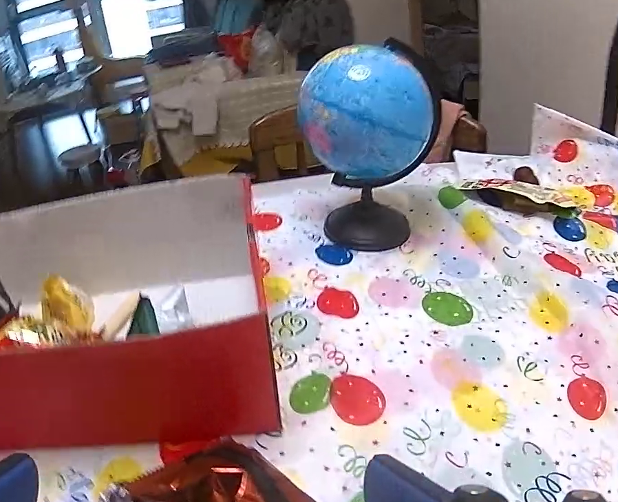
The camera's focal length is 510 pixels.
depth order the spot at (x=272, y=82) vs the spot at (x=67, y=25) - farther	The spot at (x=67, y=25)
the spot at (x=133, y=350) depth estimate	1 ft
the spot at (x=78, y=65) vs the spot at (x=144, y=443) nearer	The spot at (x=144, y=443)
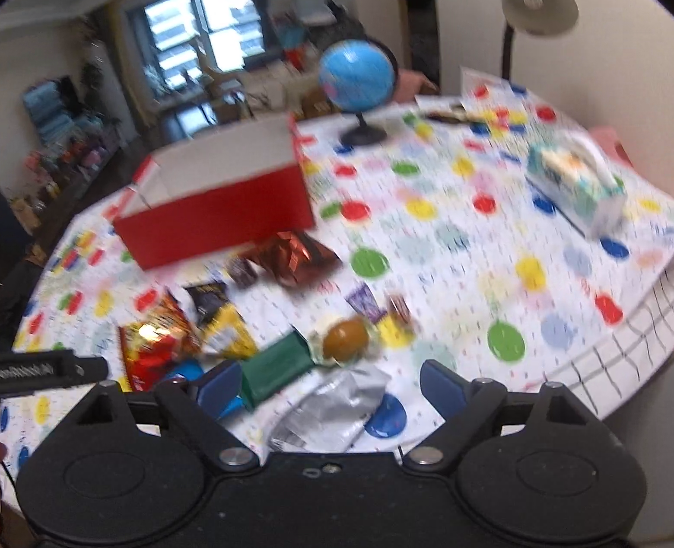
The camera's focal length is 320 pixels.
depth order the spot at (x=328, y=34) vs the spot at (x=252, y=65) - farther	The spot at (x=252, y=65)
the spot at (x=278, y=58) depth estimate	8 ft
the spot at (x=395, y=65) vs the spot at (x=155, y=111) nearer	The spot at (x=395, y=65)
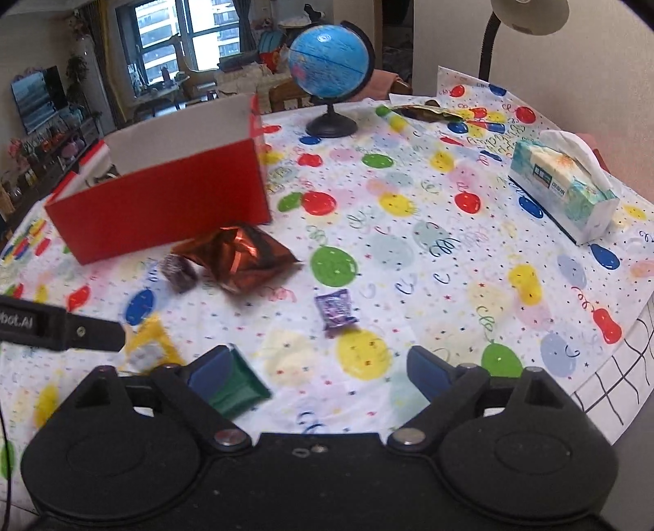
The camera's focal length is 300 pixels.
depth order the spot at (x=415, y=89) vs the spot at (x=395, y=60) - farther	The spot at (x=395, y=60)
the spot at (x=410, y=233) depth estimate	1 ft
the spot at (x=317, y=307) vs the spot at (x=339, y=398) nearer	The spot at (x=339, y=398)
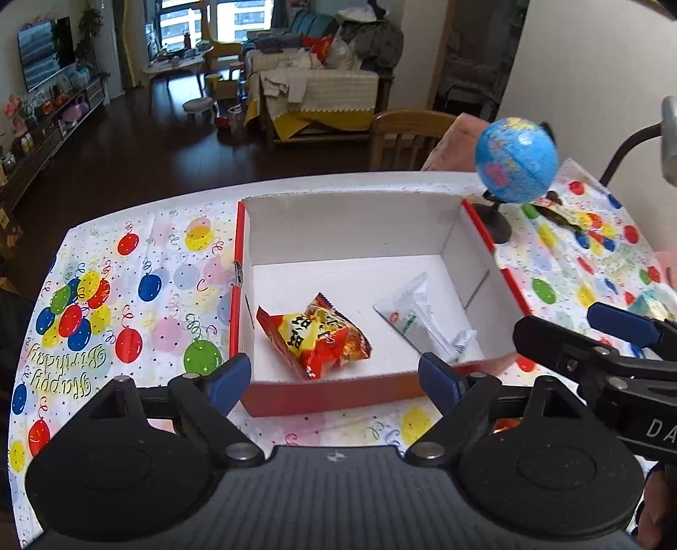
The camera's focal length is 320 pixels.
depth order the spot at (x=212, y=73) vs the spot at (x=352, y=395) - farther	The spot at (x=212, y=73)
the spot at (x=261, y=27) depth estimate	11 ft
the spot at (x=354, y=205) vs the spot at (x=342, y=155) nearer	The spot at (x=354, y=205)
